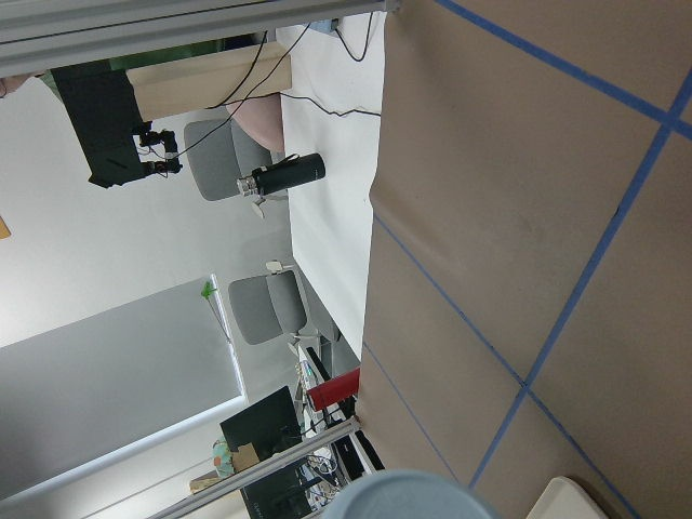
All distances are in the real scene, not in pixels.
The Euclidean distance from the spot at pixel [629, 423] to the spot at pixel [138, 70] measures 122 cm.
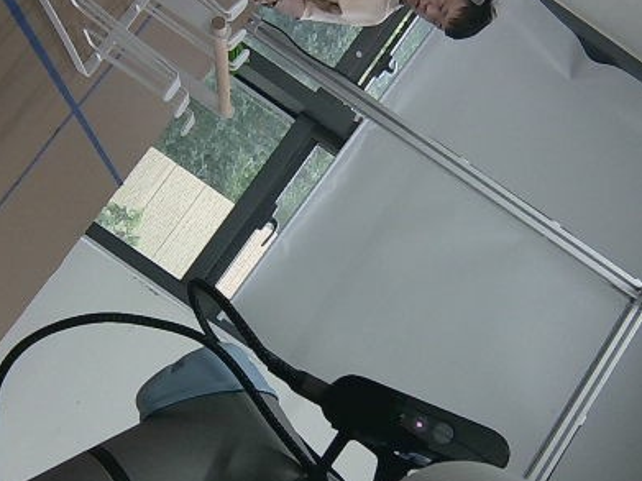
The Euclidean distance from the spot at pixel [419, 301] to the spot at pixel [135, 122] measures 172 cm.
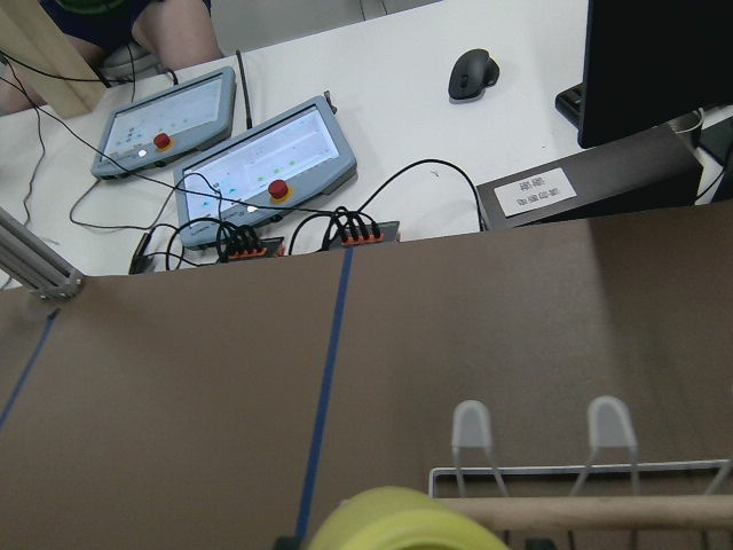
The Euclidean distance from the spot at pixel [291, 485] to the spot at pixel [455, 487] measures 14 cm.
